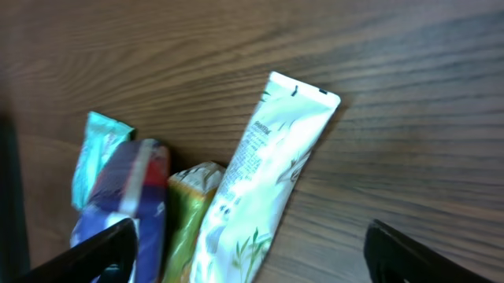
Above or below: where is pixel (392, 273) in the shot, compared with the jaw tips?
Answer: below
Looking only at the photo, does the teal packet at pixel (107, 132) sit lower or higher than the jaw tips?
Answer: higher
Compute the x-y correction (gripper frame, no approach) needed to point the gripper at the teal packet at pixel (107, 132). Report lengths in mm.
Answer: 169 to the left / 45 down
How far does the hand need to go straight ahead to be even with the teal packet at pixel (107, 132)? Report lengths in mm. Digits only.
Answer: 203
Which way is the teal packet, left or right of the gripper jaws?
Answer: left
